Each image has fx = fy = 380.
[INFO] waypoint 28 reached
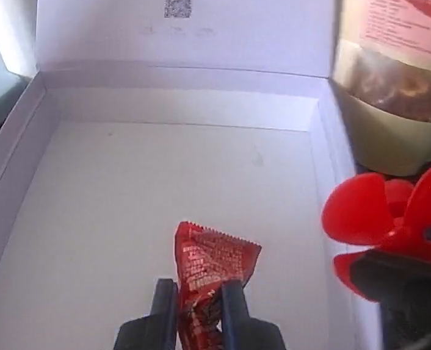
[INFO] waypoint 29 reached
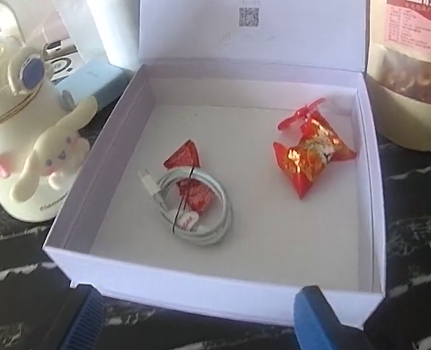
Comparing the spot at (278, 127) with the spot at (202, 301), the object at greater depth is the spot at (278, 127).
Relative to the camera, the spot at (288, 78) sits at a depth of 13 in.
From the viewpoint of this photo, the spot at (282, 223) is 11 in away.
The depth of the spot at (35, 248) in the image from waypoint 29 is 11 in.
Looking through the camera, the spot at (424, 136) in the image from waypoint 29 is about 12 in away.
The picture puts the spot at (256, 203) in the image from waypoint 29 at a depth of 12 in.
